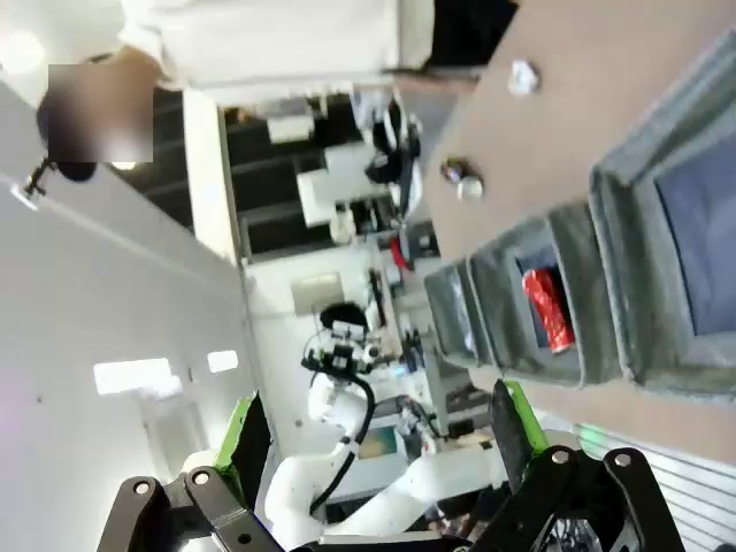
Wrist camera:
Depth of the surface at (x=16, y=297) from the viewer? 5 feet.
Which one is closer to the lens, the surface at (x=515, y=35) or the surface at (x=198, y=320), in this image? The surface at (x=515, y=35).
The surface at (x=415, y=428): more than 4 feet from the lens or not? Yep.
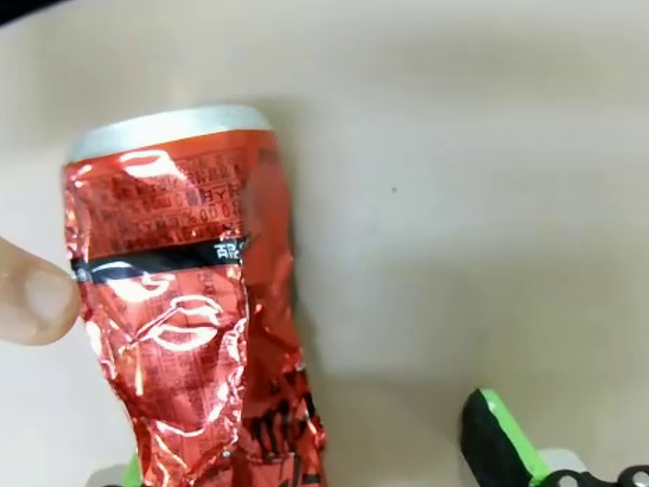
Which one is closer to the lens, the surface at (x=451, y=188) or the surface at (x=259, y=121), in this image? The surface at (x=259, y=121).
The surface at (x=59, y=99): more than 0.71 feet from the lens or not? Nope.
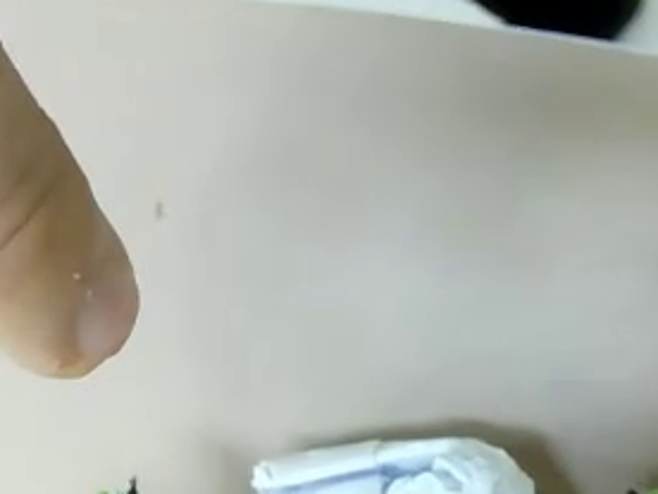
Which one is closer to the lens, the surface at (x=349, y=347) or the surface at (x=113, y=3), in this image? The surface at (x=349, y=347).
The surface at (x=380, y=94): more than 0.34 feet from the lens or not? Yep.
